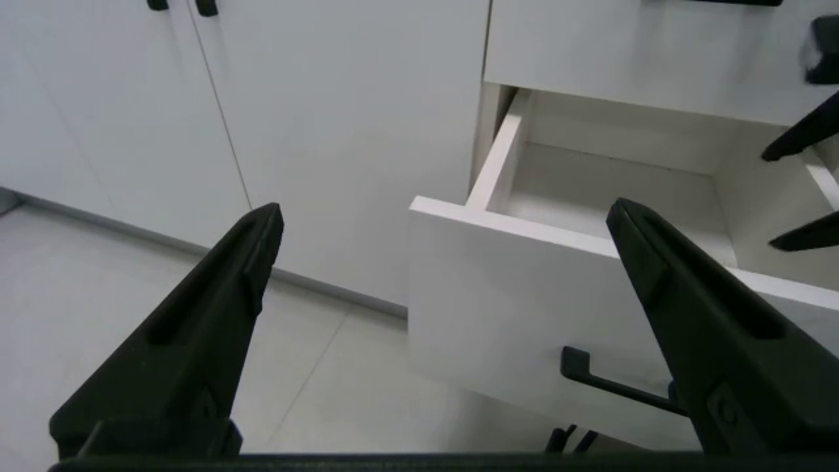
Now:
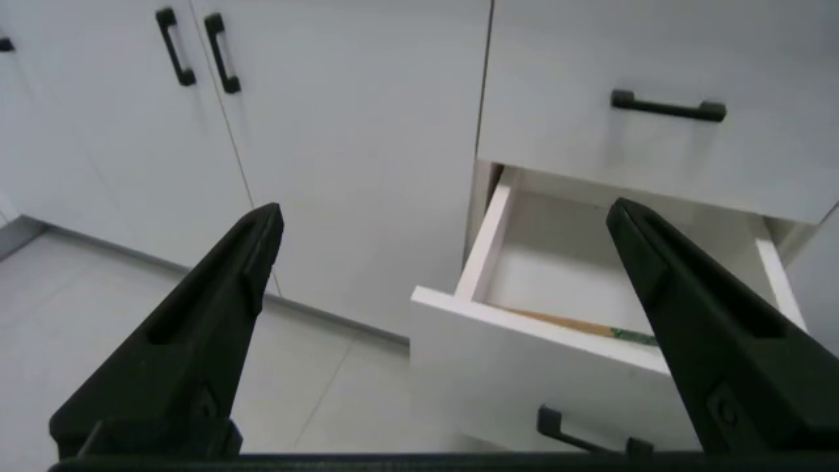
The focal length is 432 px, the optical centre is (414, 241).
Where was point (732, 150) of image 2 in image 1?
[787, 45]
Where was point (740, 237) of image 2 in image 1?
[787, 164]
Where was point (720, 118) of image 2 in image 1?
[776, 3]
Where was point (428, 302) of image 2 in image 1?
[427, 209]
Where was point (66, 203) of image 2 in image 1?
[38, 168]
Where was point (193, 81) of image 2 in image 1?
[165, 7]
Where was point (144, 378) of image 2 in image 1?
on the gripper
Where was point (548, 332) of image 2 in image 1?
[577, 240]
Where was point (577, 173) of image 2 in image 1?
[599, 90]
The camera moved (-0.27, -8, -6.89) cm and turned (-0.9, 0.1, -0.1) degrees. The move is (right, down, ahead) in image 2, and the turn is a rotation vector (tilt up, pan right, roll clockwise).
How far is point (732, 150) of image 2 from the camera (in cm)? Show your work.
Same point in image 1: (787, 45)
Lens distortion: small
With the camera's turn undone = (787, 45) rotated by (0.9, -0.1, 0.1) degrees = (789, 38)
Parallax in y = 38 − 150 = -112 px
Pixels from centre = 38 − 241 = -203 px
Depth = (focal length × move down − pixels from centre × move ahead) ÷ parallax = (432 × (-8) − (-203) × (-6.89)) ÷ (-112) = (-3456 − 1398.67) ÷ (-112) = -4854.67 ÷ (-112) = 43.3 cm
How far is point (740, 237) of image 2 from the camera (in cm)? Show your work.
Same point in image 1: (787, 164)
Lens distortion: small
With the camera's turn undone = (787, 164) rotated by (0.9, -0.1, 0.1) degrees = (787, 158)
Parallax in y = 158 − 237 = -79 px
Pixels from centre = 158 − 241 = -83 px
Depth = (focal length × move down − pixels from centre × move ahead) ÷ parallax = (432 × (-8) − (-83) × (-6.89)) ÷ (-79) = (-3456 − 571.87) ÷ (-79) = -4027.87 ÷ (-79) = 51.0 cm
